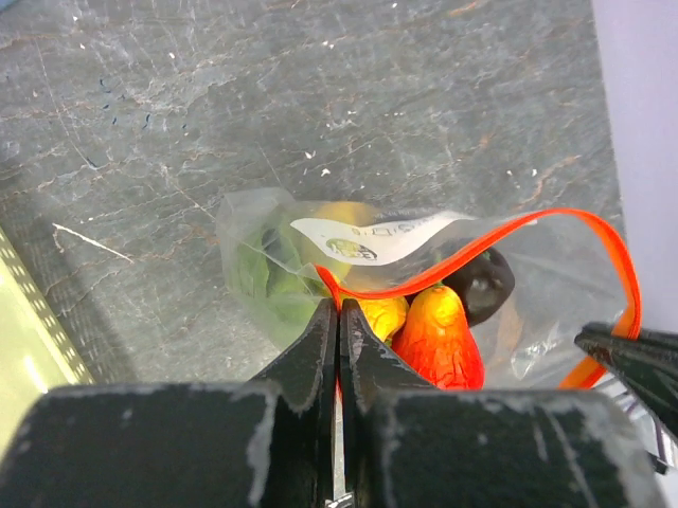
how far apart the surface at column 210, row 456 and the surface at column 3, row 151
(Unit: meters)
0.415 meters
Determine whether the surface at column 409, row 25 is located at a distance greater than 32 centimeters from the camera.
Yes
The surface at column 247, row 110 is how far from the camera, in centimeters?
41.5 centimeters
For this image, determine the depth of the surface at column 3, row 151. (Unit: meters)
0.332 meters
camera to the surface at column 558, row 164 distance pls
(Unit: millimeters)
598 millimeters
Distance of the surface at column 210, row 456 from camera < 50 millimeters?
Yes
